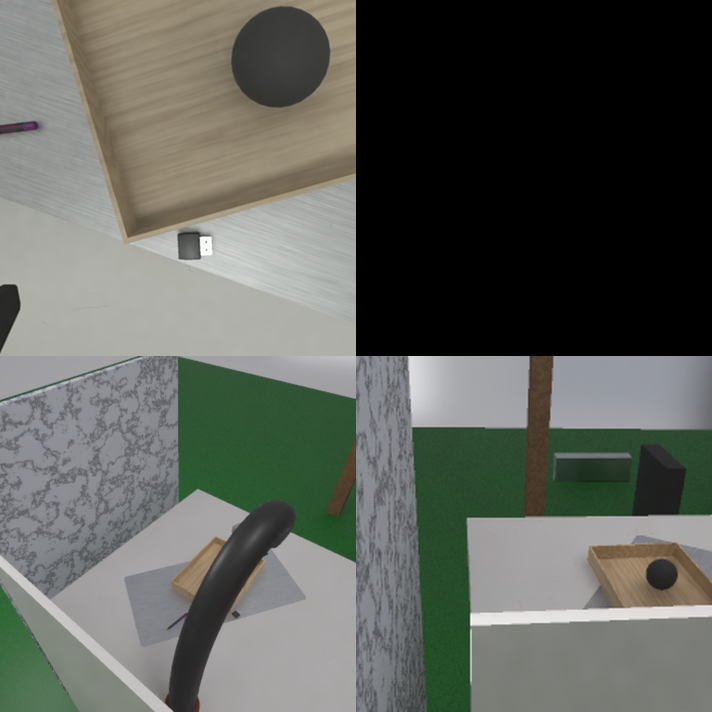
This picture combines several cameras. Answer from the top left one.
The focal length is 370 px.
* **the ball at x=280, y=57 camera distance:** 21.7 centimeters
* **viewer distance to the spot at x=35, y=18:** 30.3 centimeters
* **distance from camera to the plug at x=193, y=246:** 28.7 centimeters
* **the ball at x=280, y=57 distance from the plug at x=193, y=246:** 15.1 centimeters
